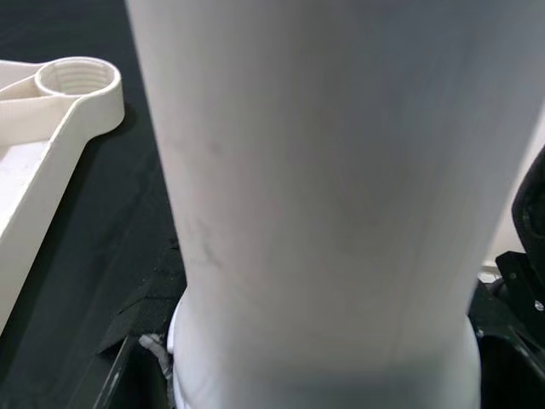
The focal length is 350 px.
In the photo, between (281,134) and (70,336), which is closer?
(281,134)

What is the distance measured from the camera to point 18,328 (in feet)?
0.55

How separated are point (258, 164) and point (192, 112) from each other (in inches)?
0.59

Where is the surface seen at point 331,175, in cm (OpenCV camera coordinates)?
(0.8, -0.4, 5.2)

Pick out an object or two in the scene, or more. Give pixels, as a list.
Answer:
- empty threaded corner socket (79,80)

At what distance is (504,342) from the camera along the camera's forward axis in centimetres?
6.5

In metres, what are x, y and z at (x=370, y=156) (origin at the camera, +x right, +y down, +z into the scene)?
(0.014, -0.007, 0.051)

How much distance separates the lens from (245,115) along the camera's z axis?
53 mm

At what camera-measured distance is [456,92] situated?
0.05m

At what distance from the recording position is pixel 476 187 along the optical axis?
0.197 ft

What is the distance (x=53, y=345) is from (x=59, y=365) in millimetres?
11

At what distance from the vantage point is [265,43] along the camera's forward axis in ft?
0.16

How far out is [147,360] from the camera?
6.2cm

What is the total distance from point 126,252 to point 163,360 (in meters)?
0.15

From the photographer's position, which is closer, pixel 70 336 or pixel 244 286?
pixel 244 286

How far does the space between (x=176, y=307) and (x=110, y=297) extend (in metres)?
0.13

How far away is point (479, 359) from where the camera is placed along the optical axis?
2.66 inches
